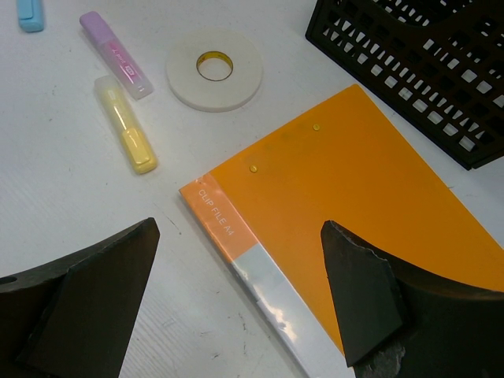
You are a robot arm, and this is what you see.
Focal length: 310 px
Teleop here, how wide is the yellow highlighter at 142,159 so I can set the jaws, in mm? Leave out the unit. 22
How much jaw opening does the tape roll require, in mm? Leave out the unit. 108
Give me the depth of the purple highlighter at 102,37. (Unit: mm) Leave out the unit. 337
